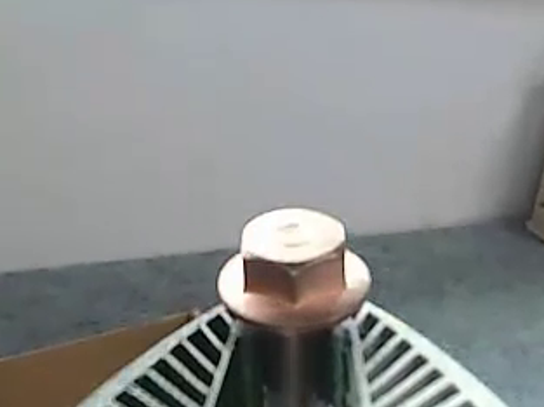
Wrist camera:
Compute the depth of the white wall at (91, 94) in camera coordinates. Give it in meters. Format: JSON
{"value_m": 0.495}
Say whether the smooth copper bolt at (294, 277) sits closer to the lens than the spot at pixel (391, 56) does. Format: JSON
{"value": true}
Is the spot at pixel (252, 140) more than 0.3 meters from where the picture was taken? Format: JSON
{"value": true}
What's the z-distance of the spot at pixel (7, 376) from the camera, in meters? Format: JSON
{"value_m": 0.383}
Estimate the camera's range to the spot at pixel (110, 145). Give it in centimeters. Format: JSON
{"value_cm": 51.7}
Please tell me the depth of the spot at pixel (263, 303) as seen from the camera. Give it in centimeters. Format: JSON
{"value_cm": 10.3}
